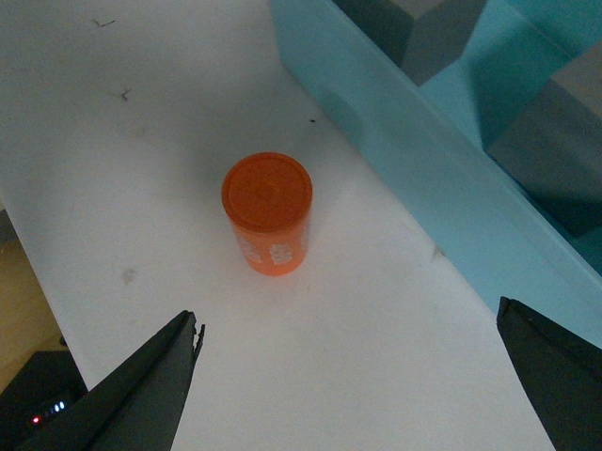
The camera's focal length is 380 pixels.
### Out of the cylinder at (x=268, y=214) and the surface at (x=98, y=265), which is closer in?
the cylinder at (x=268, y=214)

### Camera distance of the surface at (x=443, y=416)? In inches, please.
roughly 8.8 inches

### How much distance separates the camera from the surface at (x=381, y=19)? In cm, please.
roughly 23.7 centimetres

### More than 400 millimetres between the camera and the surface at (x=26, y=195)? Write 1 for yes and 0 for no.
0

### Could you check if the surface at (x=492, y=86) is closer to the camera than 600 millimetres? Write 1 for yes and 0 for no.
1

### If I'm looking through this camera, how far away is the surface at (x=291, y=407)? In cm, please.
roughly 22.4 centimetres

